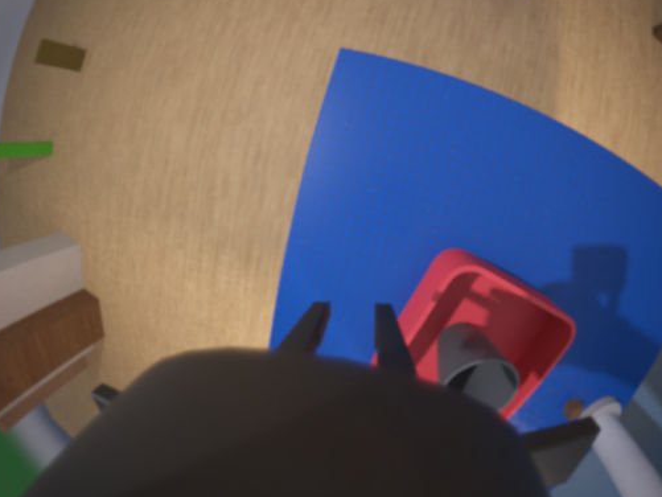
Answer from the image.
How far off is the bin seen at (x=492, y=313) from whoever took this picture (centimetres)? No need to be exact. 26
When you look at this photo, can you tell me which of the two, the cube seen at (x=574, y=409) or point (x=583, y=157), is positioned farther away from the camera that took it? cube seen at (x=574, y=409)
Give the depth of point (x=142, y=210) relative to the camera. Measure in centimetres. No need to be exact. 137
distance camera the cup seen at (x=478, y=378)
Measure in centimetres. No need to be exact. 24
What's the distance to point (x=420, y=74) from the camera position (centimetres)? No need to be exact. 22
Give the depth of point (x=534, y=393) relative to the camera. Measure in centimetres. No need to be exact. 28
